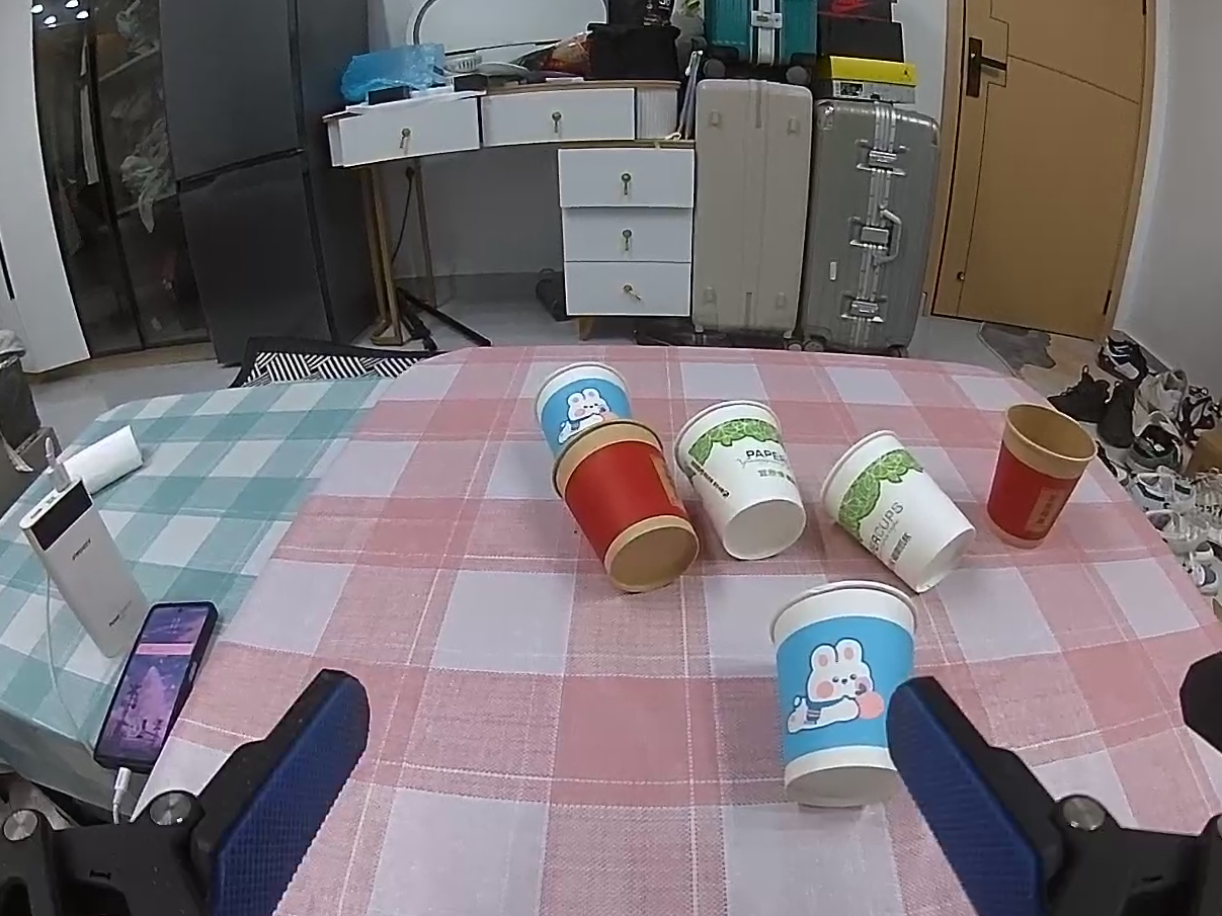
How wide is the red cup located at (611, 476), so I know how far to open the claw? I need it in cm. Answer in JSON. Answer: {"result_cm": 5.8}
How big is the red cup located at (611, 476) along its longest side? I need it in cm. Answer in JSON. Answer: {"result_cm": 10.3}
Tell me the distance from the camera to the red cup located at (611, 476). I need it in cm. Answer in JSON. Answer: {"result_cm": 35.7}
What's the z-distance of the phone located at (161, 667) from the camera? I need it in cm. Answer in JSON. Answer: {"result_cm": 39.0}
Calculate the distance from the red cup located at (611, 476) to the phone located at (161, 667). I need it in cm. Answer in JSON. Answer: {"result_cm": 39.9}
